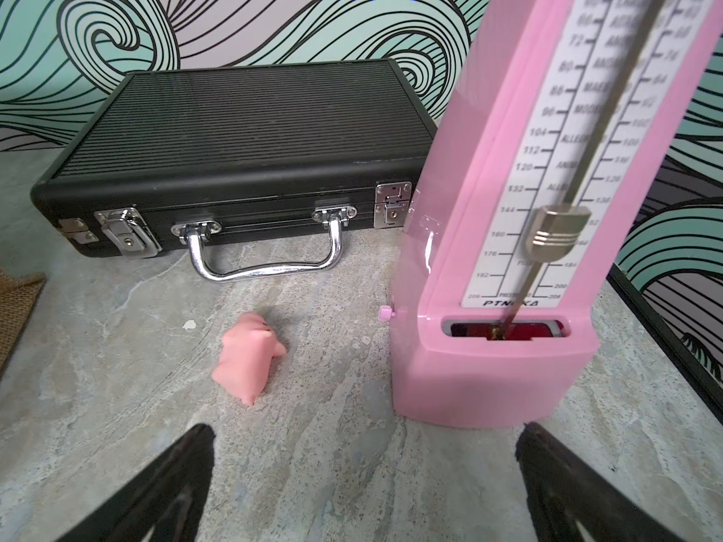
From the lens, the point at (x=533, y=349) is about 14 centimeters away.
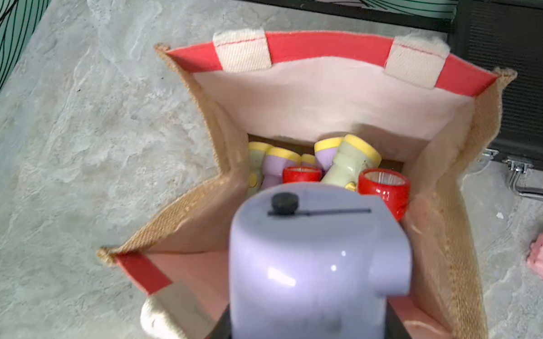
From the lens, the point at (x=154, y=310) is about 19 centimeters away.
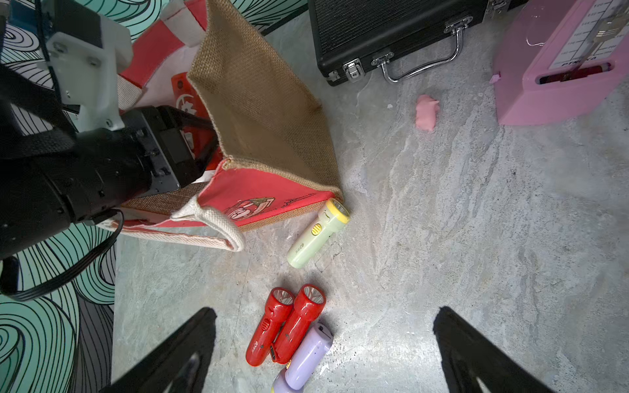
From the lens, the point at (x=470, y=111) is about 31 centimeters away.
